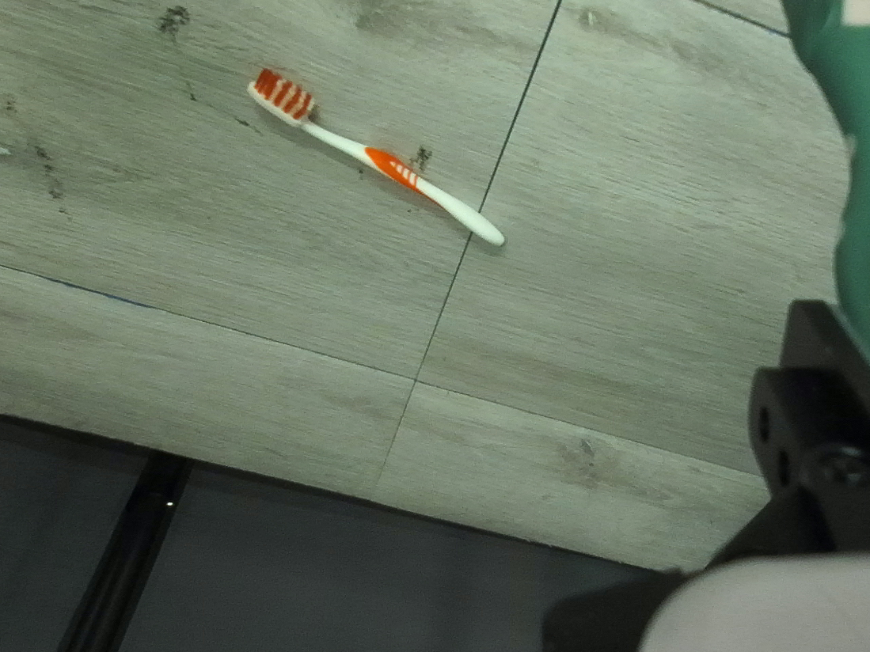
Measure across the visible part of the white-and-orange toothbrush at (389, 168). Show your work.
Physical span ~ 15.6 cm
Endpoints: (255, 79), (502, 244)
Span in the image = sqrt((502 - 255)**2 + (244 - 79)**2) = 297 px
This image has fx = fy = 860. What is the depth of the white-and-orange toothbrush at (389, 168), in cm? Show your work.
Depth = focal length * physical span / span in the image = 860 * 15.6 / 297 = 45.2 cm
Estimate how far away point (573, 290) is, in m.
0.53
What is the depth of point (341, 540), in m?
0.76
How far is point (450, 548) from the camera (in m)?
0.77
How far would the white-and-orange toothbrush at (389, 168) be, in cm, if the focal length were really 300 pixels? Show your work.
Depth = focal length * physical span / span in the image = 300 * 15.6 / 297 = 15.8 cm
